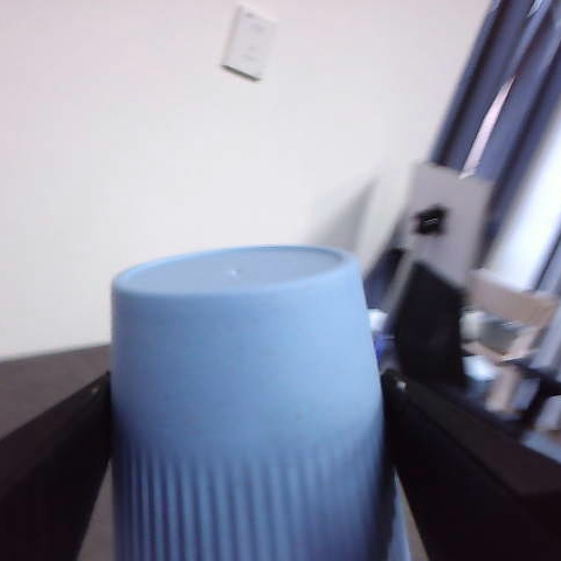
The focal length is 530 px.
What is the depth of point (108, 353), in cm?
87.8
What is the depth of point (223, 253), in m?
0.127
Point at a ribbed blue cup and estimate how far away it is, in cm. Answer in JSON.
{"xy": [242, 339], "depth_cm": 9.2}
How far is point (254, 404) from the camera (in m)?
0.093
